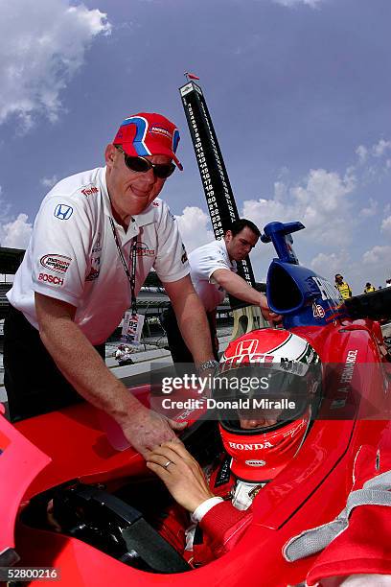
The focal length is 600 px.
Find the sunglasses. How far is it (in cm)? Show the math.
Location: (147, 165)
Edge pixels: (114, 146), (172, 173)
Apparent span = sqrt((172 - 114)**2 + (173 - 146)**2) = 64 px
Real span ~ 15.0 cm
Depth = focal length * real span / apparent span = 600 * 15.0 / 64 = 140.6 cm
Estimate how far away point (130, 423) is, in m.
1.217
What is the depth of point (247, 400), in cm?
128.9
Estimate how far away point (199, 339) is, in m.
1.675
